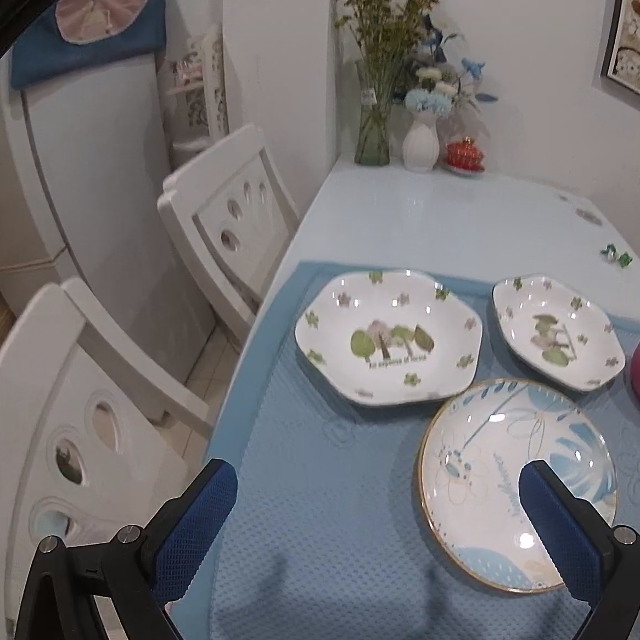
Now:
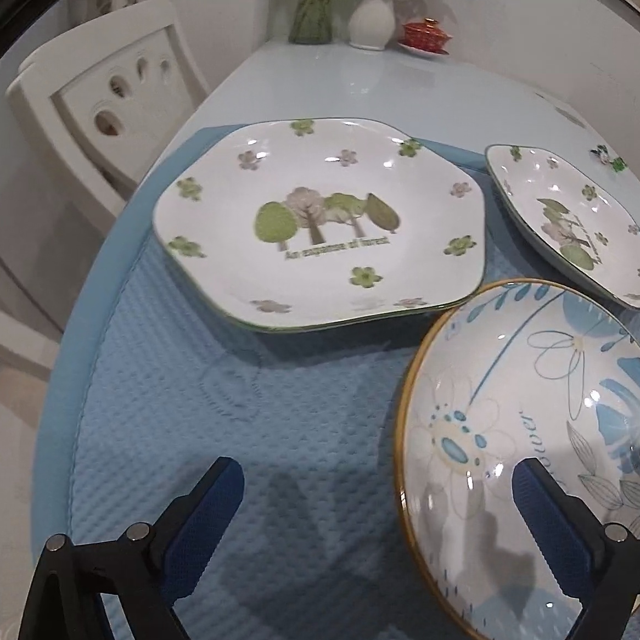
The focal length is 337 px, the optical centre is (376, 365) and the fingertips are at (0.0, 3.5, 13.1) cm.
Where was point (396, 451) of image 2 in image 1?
[418, 467]
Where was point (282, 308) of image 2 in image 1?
[369, 394]
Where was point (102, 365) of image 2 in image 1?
[261, 415]
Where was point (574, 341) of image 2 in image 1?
[537, 414]
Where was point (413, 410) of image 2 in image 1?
[428, 447]
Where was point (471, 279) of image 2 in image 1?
[467, 381]
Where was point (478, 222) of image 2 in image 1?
[477, 346]
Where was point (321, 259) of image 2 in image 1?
[389, 368]
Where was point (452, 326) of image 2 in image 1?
[453, 407]
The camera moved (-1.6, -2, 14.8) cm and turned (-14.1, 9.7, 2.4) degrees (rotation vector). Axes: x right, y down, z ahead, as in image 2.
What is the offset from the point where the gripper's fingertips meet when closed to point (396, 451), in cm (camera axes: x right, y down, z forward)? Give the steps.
Match in image 1: (418, 467)
Lens distortion: too large to triangulate
Depth ~ 11.8 cm
Right of the camera = (x - centre x) * depth / focal length = (396 - 376) * 11.8 / 337 = 0.7 cm
Down from the camera = (y - centre y) * depth / focal length = (451 - 365) * 11.8 / 337 = 3.0 cm
Offset = (right, down, depth) - fingertips = (0.7, 3.0, 11.8) - (0.0, 3.5, 13.1) = (0.7, -0.5, -1.3) cm
Would the fingertips close on that exact spot? yes
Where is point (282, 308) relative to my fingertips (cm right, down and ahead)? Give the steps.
Match in image 1: (369, 394)
Lens distortion: too large to triangulate
Depth ~ 13.9 cm
Right of the camera = (x - centre x) * depth / focal length = (282 - 376) * 13.9 / 337 = -3.9 cm
Down from the camera = (y - centre y) * depth / focal length = (308 - 365) * 13.9 / 337 = -2.4 cm
Offset = (right, down, depth) - fingertips = (-3.9, -2.4, 13.9) - (0.0, 3.5, 13.1) = (-3.9, -5.9, 0.8) cm
Would the fingertips close on that exact spot? no
